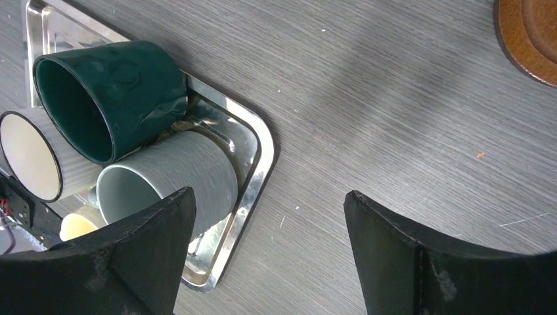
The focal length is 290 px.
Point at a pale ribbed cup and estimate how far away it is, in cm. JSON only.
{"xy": [54, 173], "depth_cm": 24.5}
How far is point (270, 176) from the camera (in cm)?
26.9
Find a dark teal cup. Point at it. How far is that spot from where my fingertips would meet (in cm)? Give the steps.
Where the fingertips would meet: pixel (269, 195), depth ≈ 14.9 cm
Dark teal cup: pixel (111, 86), depth ≈ 20.3 cm
Forward = object depth - fingertip depth = 20.3 - 14.9 = 5.4 cm
Right of the fingertips ≈ -11.5 cm
Down from the fingertips ≈ -7.1 cm
Straight-line distance = √(forward² + right² + down²) = √(5.4² + (-11.5)² + (-7.1)²) = 14.6 cm
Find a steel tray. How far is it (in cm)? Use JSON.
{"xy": [60, 29], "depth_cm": 32.2}
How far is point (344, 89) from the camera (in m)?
0.21
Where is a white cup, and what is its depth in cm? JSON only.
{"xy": [184, 162], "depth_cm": 23.9}
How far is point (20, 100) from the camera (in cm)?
40.9
